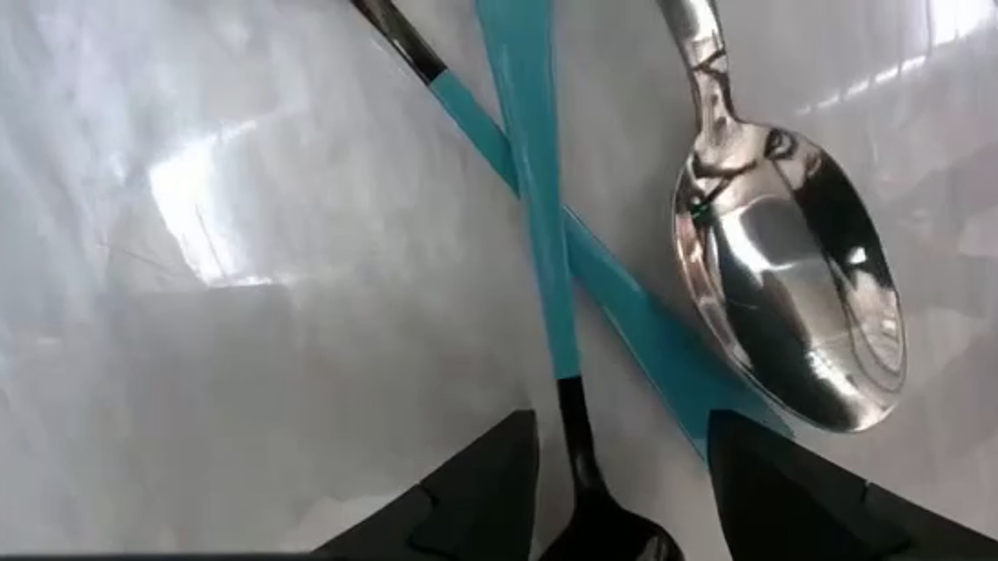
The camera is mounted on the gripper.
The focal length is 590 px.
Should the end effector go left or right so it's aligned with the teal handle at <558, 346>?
left
